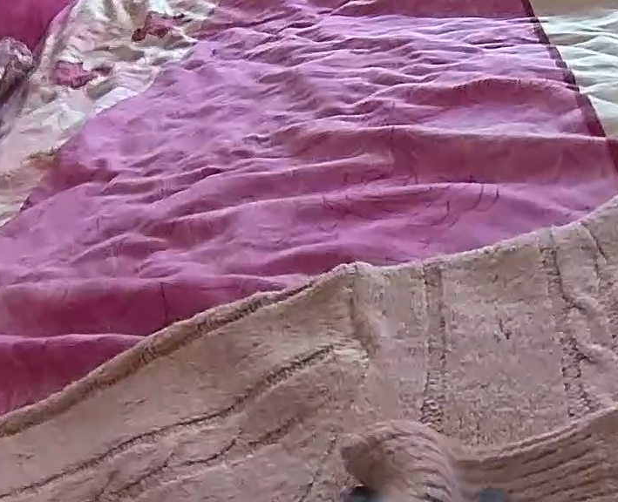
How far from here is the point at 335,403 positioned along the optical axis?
0.204 m

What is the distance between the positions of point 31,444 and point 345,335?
0.424 ft

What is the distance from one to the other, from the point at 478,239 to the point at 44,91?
66.6cm

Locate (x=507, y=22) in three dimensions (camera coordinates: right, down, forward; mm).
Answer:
(197, -246, 637)

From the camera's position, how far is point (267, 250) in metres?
0.318

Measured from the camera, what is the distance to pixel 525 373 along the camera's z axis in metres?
0.200

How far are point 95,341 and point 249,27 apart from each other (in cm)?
65.3

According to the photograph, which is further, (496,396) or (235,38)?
(235,38)

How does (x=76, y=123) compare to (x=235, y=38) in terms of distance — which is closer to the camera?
(x=76, y=123)

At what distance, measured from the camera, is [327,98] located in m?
0.501

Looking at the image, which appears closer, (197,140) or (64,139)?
(197,140)

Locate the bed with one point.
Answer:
(336, 93)

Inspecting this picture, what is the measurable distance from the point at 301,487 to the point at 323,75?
430 millimetres

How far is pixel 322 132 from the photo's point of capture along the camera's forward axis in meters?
0.436

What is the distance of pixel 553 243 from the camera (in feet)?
0.832

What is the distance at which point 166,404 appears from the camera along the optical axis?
0.750ft

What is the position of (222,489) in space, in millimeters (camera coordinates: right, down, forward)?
(-27, 70, 186)

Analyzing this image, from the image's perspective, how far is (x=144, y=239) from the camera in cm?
36.7

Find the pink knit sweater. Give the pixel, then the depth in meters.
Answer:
(598, 346), 0.201 meters
